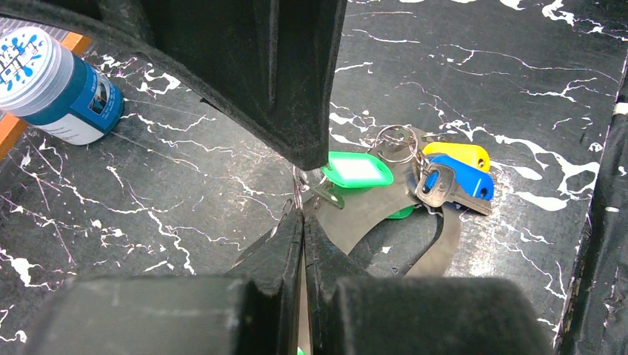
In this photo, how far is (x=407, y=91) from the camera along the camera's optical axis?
0.231m

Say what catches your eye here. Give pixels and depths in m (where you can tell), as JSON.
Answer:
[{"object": "green tag", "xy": [358, 170], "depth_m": 0.154}, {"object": "blue-and-white can", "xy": [52, 81], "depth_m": 0.220}, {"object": "keyring", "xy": [444, 244]}, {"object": "bare metal key", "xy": [435, 185], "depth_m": 0.178}]

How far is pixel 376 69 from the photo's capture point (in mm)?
242

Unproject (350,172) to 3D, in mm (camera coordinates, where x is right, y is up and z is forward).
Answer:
(20, 4, 151)

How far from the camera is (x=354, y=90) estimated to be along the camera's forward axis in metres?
0.240

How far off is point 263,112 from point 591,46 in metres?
0.242

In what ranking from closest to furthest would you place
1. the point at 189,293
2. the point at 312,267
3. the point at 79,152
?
the point at 189,293 < the point at 312,267 < the point at 79,152

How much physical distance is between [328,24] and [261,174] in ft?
0.467

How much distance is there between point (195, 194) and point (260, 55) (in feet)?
0.527

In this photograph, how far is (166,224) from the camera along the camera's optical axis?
0.234 meters

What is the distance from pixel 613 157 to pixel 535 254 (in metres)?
0.080

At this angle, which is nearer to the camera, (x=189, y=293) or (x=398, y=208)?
(x=189, y=293)

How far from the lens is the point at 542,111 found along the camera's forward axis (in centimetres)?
20.7

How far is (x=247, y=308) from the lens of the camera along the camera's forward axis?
0.035 metres

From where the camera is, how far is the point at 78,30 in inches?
2.76

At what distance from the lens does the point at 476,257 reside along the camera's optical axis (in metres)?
0.187

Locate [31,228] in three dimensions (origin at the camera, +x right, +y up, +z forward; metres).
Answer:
(-0.226, -0.039, 0.258)

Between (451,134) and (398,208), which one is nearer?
(398,208)
